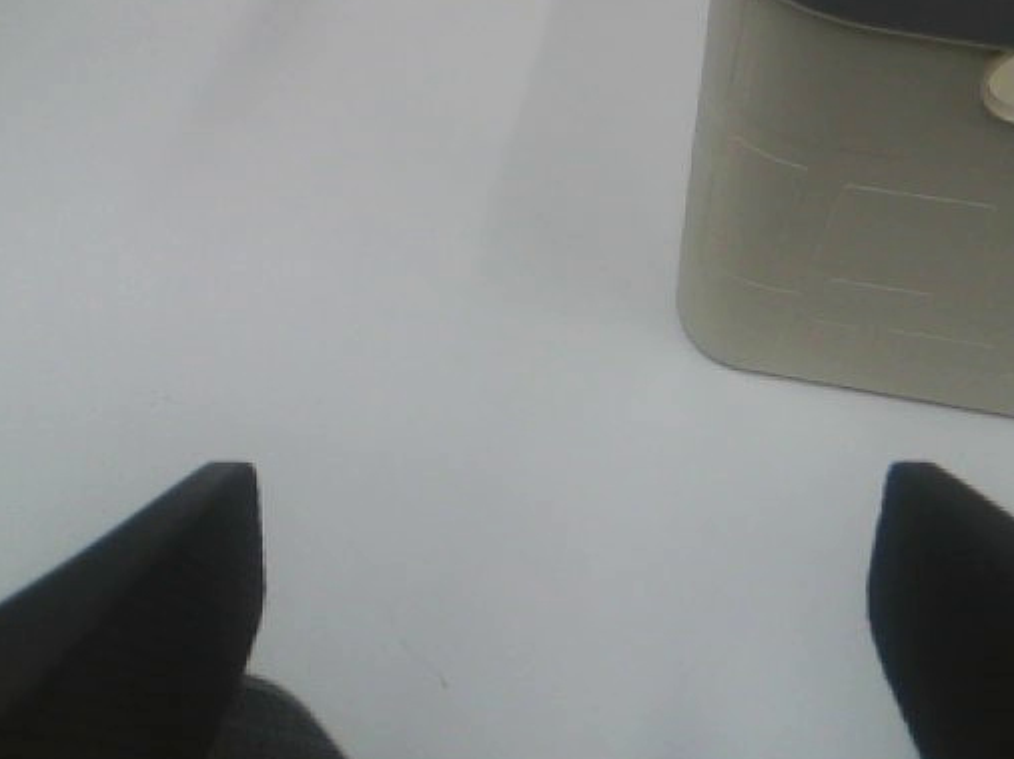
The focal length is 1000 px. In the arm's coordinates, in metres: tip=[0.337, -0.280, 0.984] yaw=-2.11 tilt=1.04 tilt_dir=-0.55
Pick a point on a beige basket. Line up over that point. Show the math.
Beige basket: at (928, 271)
Where the gripper would land: below the picture
Gap right in the picture ~ 0.135 m
Gap up in the picture ~ 0.168 m
Picture right, in the arm's axes = (cos(yaw), sin(yaw)) = (cos(-2.11), sin(-2.11)) = (-0.513, -0.858)
Picture up, in the arm's axes = (-sin(yaw), cos(yaw)) = (0.858, -0.513)
Move = gap right * picture right + gap up * picture up = 0.135 * (-0.513, -0.858) + 0.168 * (0.858, -0.513) = (0.075, -0.202) m
New position = tip + move = (0.337, -0.280) + (0.075, -0.202) = (0.412, -0.482) m
Length of the move = sqrt(0.075**2 + (-0.202)**2) = 0.215 m
Already lined up (within 0.02 m)? 0.215 >= 0.02, so no
